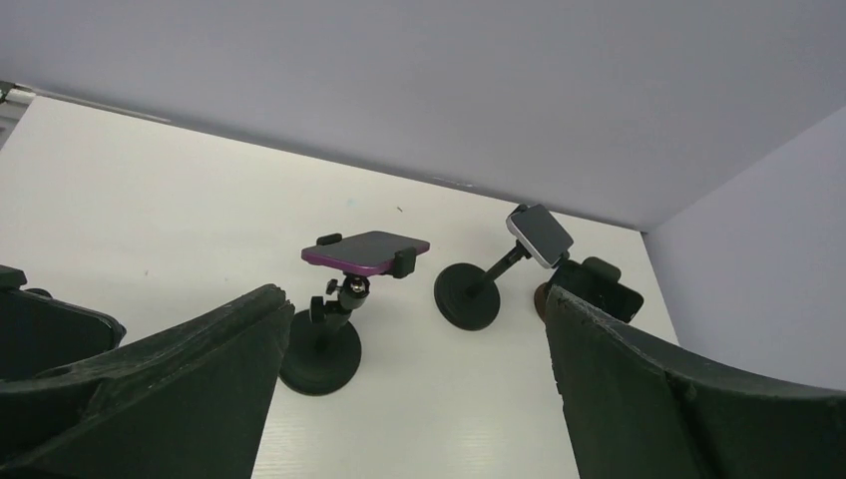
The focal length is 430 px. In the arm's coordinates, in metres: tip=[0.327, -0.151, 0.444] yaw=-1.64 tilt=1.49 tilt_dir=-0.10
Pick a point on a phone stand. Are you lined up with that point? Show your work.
Phone stand: pixel (321, 359)
Going straight down, the gripper lands at: (278, 457)
Offset right in the picture ≈ 0.028 m
Offset up in the picture ≈ 0.112 m
Picture right, in the arm's axes = (cos(yaw), sin(yaw)) = (cos(-1.64), sin(-1.64)) = (-0.069, -0.998)
Picture up, in the arm's axes = (-sin(yaw), cos(yaw)) = (0.998, -0.069)
Move = offset right * picture right + offset up * picture up = 0.028 * (-0.069, -0.998) + 0.112 * (0.998, -0.069) = (0.110, -0.036) m
Target = tip + move = (0.327, -0.151) + (0.110, -0.036) = (0.437, -0.187) m
Distance to move = sqrt(0.110^2 + (-0.036)^2) = 0.116 m
Lined up (within 0.02 m)? 0.116 >= 0.02, so no
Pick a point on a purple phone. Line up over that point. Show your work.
Purple phone: pixel (359, 254)
Going straight down, the gripper lands at: (278, 457)
Offset right in the picture ≈ 0.017 m
Offset up in the picture ≈ 0.132 m
Picture right, in the arm's axes = (cos(yaw), sin(yaw)) = (cos(-1.64), sin(-1.64)) = (-0.069, -0.998)
Picture up, in the arm's axes = (-sin(yaw), cos(yaw)) = (0.998, -0.069)
Move = offset right * picture right + offset up * picture up = 0.017 * (-0.069, -0.998) + 0.132 * (0.998, -0.069) = (0.131, -0.026) m
Target = tip + move = (0.327, -0.151) + (0.131, -0.026) = (0.458, -0.177) m
Distance to move = sqrt(0.131^2 + (-0.026)^2) = 0.134 m
Lined up already (within 0.02 m)? 0.134 >= 0.02, so no
